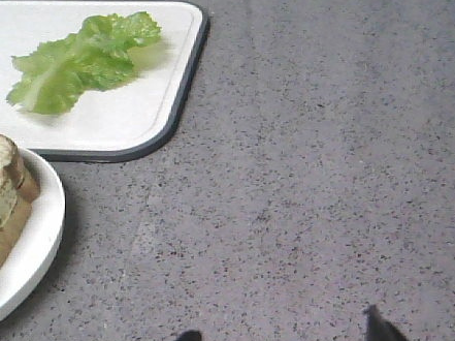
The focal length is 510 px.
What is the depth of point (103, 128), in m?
0.409
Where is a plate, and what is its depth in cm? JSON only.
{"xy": [31, 256], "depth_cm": 32.2}
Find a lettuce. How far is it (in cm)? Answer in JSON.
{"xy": [85, 61], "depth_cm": 44.7}
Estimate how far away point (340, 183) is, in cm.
37.0
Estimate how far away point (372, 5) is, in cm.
53.9
